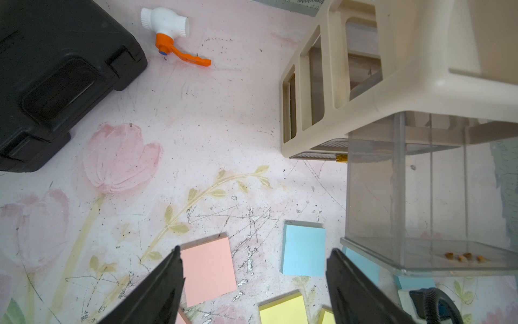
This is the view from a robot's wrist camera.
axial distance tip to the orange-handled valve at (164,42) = 0.294m
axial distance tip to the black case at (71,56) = 0.209m
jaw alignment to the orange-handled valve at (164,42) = Left: 0.153m; up: 0.112m
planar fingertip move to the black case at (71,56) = Left: 0.244m; up: 0.091m
